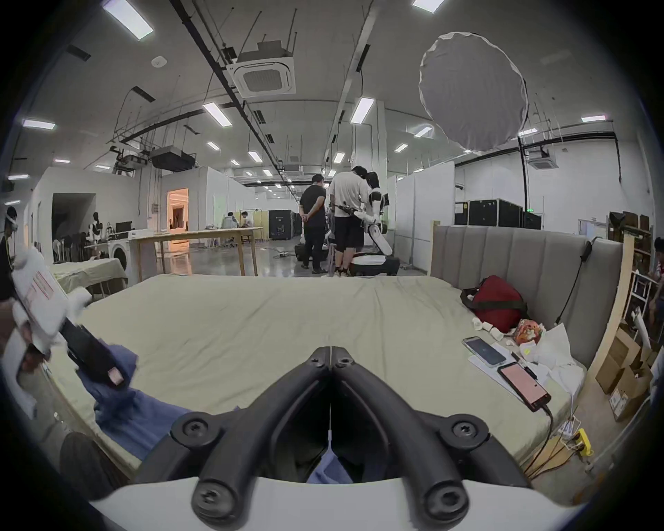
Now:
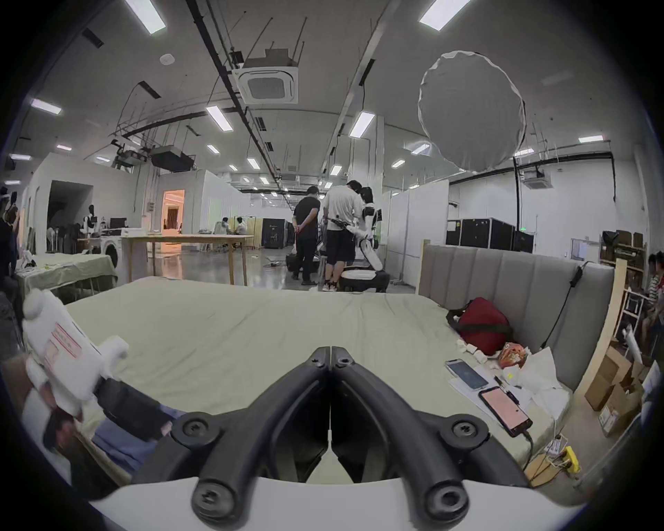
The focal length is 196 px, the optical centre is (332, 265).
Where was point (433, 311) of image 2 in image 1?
[447, 292]
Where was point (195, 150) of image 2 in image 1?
[196, 149]
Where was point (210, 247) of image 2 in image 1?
[217, 242]
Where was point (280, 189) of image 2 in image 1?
[284, 180]
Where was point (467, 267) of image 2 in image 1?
[478, 246]
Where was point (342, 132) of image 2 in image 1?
[343, 119]
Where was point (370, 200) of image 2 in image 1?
[376, 185]
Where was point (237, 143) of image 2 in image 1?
[237, 138]
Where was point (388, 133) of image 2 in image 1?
[389, 117]
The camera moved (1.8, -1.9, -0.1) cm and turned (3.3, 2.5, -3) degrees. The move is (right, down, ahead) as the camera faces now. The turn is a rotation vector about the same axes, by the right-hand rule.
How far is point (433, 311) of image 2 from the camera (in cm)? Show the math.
In image 1: (447, 292)
Lens distortion: too large to triangulate
Estimated depth ≈ 89.2 cm
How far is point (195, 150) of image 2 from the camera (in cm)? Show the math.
In image 1: (196, 149)
Lens distortion: too large to triangulate
Estimated depth ≈ 614.2 cm
